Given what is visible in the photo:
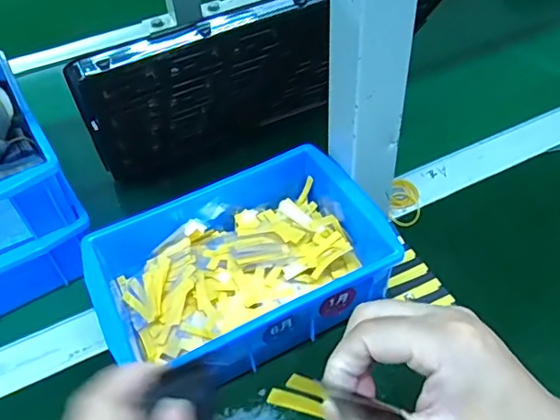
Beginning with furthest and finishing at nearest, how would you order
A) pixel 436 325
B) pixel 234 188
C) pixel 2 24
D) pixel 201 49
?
pixel 2 24 → pixel 234 188 → pixel 201 49 → pixel 436 325

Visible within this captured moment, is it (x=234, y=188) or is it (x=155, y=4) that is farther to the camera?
(x=155, y=4)

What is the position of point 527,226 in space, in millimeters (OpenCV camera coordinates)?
(213, 14, 454)

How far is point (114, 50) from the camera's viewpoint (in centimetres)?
30.3

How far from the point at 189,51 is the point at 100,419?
230 mm

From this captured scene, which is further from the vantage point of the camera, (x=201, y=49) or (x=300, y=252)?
(x=300, y=252)

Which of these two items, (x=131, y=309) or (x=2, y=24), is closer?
(x=131, y=309)

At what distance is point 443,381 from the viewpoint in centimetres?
21.5

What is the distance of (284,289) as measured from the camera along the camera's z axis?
1.271ft

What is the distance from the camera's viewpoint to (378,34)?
32.2cm

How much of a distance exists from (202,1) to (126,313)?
1.789 ft

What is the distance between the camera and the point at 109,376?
0.757 ft

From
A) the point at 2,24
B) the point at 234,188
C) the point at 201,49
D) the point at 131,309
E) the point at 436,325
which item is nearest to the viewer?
the point at 436,325

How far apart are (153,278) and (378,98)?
0.682ft

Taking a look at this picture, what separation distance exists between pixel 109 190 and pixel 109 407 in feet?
1.184

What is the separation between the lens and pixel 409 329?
0.734 ft

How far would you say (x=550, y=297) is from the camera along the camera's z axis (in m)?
0.403

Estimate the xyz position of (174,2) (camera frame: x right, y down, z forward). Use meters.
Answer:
(-0.144, -0.284, 0.720)

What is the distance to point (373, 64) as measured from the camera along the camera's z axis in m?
0.334

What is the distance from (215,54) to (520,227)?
294mm

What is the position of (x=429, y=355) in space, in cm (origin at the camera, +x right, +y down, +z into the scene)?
(6.2, 6.0, 21.7)

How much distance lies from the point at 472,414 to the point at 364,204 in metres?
0.196

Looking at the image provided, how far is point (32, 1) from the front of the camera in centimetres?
81.0
